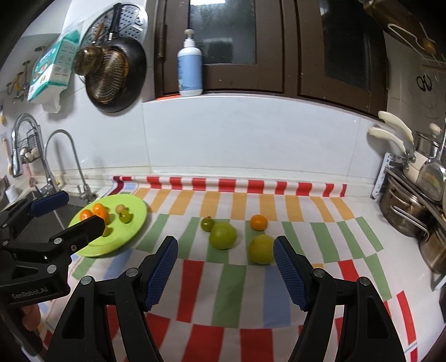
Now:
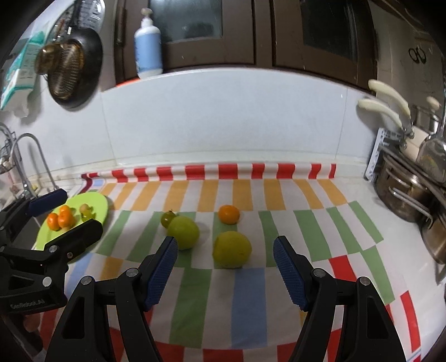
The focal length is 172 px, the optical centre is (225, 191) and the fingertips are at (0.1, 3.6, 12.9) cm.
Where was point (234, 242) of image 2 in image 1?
[266, 244]
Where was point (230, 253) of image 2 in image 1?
[263, 253]
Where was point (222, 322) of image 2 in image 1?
[256, 307]
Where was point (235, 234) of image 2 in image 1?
[267, 238]
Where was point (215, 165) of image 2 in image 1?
[245, 180]
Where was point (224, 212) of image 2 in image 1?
[255, 220]
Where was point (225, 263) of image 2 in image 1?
[259, 261]
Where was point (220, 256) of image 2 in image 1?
[255, 255]
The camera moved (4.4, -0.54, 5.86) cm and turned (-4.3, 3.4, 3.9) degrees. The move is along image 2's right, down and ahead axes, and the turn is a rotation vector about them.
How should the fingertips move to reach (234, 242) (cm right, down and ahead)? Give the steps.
In image 1: (266, 244)
Lens distortion: too large to triangulate
Estimated depth ≈ 20.1 cm
Right of the camera = (x - centre x) * depth / focal length = (234 - 225) * 20.1 / 172 = 1.1 cm
Down from the camera = (y - centre y) * depth / focal length = (242 - 191) * 20.1 / 172 = 6.0 cm
Offset = (right, down, depth) - fingertips = (1.1, 6.0, 20.1) - (0.1, 3.6, 12.9) = (1.0, 2.4, 7.2) cm
If I closed now, would that point be between the fingertips? no
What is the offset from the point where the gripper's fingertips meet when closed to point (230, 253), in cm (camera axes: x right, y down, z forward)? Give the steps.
In image 1: (263, 253)
Lens distortion: too large to triangulate
Estimated depth ≈ 19.6 cm
Right of the camera ≈ 0.6 cm
Down from the camera ≈ 7.3 cm
Offset = (right, down, depth) - fingertips = (0.6, 7.3, 19.6) - (0.1, 3.6, 12.9) = (0.5, 3.7, 6.7) cm
If I closed now, would that point be between the fingertips? no
